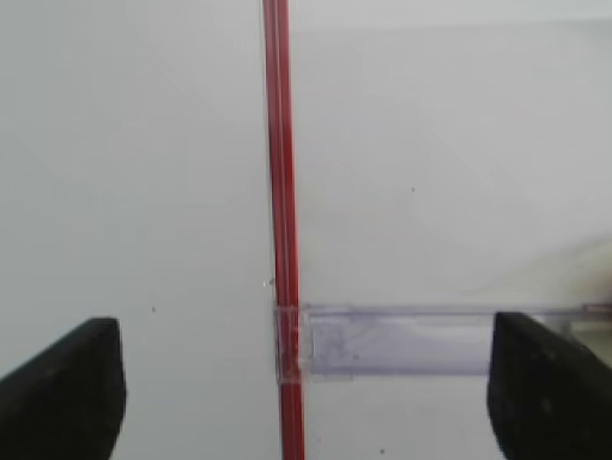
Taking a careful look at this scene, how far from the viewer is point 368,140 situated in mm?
257

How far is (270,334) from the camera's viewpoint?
0.28m

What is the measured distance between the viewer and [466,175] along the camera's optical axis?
25.7 centimetres

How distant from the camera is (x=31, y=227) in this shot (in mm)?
280

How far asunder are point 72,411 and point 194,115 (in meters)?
0.18

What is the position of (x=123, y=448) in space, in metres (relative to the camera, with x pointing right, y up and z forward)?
(-0.095, -0.113, 0.308)

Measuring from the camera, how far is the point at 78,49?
0.26 m

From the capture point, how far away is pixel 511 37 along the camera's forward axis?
241 mm

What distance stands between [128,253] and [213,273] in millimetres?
42

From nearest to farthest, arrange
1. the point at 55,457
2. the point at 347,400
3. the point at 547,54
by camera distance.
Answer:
the point at 55,457, the point at 547,54, the point at 347,400

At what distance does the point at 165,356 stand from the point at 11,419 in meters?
0.22

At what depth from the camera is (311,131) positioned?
257 millimetres

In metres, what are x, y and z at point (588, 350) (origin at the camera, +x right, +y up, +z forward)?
(0.116, -0.049, 0.243)

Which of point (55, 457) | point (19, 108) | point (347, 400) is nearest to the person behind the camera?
point (55, 457)

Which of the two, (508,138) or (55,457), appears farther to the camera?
(508,138)

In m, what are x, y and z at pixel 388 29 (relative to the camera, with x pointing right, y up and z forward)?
(0.034, 0.083, 0.244)

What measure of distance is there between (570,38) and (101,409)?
8.81 inches

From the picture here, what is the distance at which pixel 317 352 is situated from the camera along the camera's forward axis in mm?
285

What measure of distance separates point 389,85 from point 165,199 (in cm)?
11.3

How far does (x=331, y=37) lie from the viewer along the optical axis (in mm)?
246

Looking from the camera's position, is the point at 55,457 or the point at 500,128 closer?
the point at 55,457

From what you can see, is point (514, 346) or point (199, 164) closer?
point (514, 346)

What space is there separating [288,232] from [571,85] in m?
0.14
